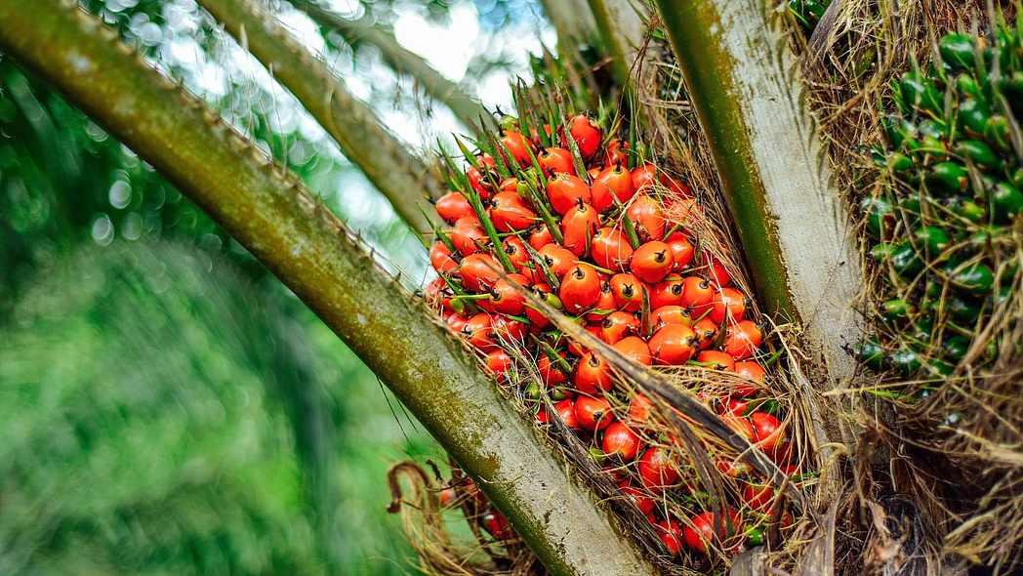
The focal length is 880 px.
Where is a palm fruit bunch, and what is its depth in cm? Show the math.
Location: (628, 302)
Opposite edges: (493, 134), (759, 543)
Size in the image = √((759 − 493)² + (543 − 134)²) = 488 px
Actual size ≈ 36.0 cm
Distance from the camera = focal length × actual size ÷ size in the image = 880 × 36.0 ÷ 488 = 64.9 cm
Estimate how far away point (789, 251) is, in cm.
60.5
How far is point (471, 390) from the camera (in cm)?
59.4
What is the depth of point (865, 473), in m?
0.576
